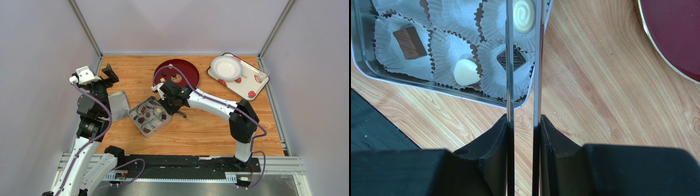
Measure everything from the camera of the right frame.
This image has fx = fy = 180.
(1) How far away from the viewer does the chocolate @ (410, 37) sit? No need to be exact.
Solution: 0.20 metres
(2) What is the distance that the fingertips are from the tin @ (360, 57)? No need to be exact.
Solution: 0.18 metres
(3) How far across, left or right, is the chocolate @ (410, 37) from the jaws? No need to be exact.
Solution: 0.13 metres to the left
